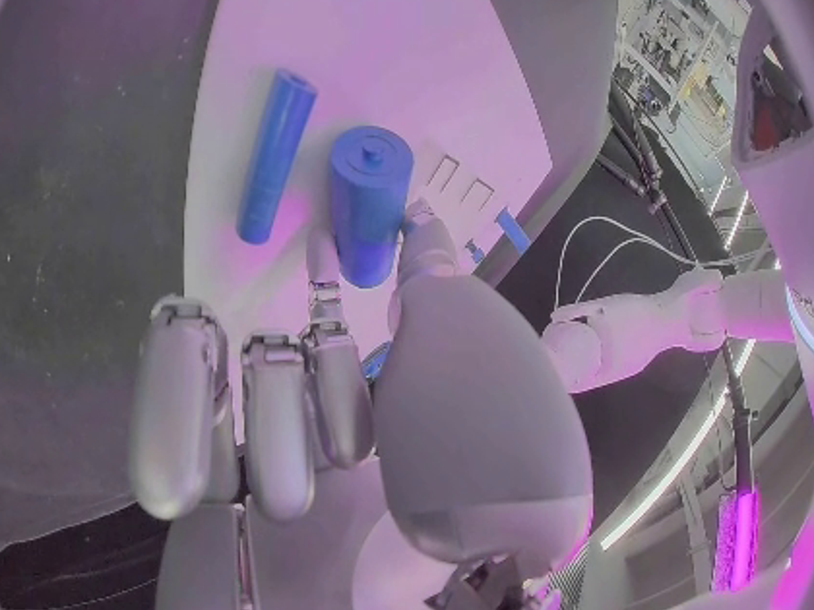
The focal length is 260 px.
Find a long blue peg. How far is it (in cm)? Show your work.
Location: (274, 155)
Endpoints: (244, 240), (298, 78)
Apparent size = √((298 - 244)² + (240 - 78)²) = 171 px
True size ≈ 4.8 cm
Distance = focal length × true size / apparent size = 260 × 4.8 / 171 = 7.3 cm
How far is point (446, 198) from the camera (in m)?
0.16
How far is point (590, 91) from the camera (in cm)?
21.8
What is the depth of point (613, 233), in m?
0.54
